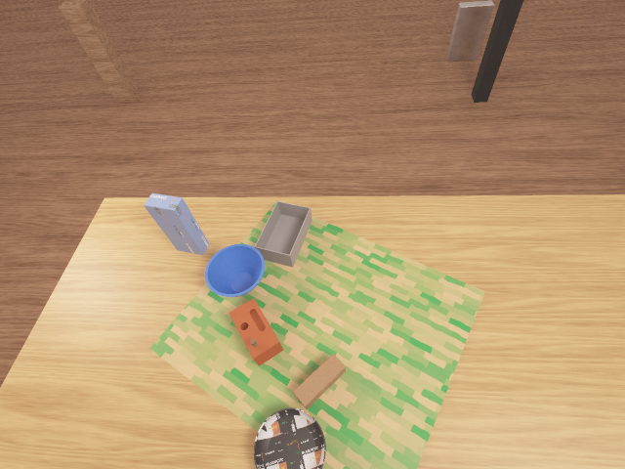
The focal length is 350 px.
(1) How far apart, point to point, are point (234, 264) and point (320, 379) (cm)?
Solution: 26.6 cm.
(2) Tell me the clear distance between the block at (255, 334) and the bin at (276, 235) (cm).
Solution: 9.6 cm.
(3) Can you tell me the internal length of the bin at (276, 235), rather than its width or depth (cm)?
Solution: 11.4 cm.
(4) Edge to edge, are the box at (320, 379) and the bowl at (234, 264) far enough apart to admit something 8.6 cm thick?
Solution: Yes.
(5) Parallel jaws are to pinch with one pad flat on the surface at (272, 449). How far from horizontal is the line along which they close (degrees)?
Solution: 89 degrees.
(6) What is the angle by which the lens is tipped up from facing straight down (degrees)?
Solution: 36 degrees.
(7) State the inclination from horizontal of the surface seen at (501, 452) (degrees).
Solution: 0 degrees.
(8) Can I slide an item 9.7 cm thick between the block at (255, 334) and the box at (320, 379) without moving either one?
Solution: No.
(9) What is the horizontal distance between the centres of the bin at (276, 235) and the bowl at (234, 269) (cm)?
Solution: 12.5 cm.
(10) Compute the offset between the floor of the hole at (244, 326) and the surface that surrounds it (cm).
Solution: 1.3 cm.
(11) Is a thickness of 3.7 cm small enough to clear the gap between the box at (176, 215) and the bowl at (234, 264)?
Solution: Yes.
